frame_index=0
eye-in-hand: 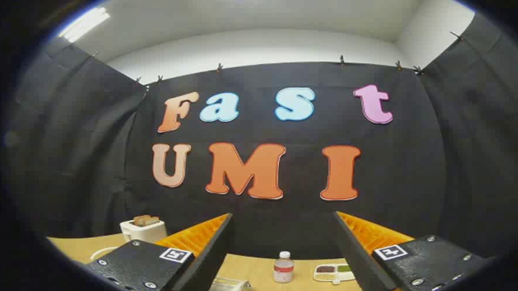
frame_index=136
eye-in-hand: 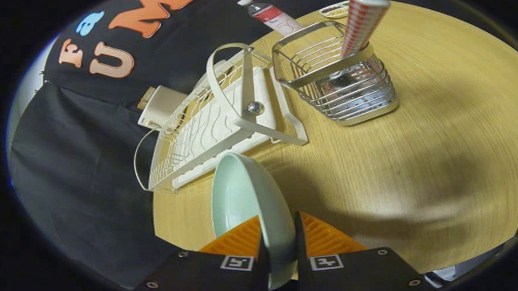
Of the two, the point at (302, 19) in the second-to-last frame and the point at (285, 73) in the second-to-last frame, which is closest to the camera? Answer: The point at (285, 73) in the second-to-last frame is nearer.
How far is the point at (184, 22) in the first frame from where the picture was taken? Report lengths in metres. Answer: Around 1.43 metres.
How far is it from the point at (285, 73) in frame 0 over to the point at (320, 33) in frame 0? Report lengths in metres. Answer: ~1.08 metres
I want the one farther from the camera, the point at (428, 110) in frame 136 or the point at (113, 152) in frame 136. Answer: The point at (113, 152) in frame 136 is further.
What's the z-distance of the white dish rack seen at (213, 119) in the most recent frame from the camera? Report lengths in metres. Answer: 0.42 metres.
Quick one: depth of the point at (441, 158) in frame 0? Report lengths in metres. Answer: Around 0.57 metres.
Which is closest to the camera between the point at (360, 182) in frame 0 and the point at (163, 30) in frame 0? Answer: The point at (360, 182) in frame 0.
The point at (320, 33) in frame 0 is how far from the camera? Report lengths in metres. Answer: Roughly 1.44 metres from the viewpoint.
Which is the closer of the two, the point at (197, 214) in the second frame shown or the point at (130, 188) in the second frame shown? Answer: That's the point at (197, 214) in the second frame shown.
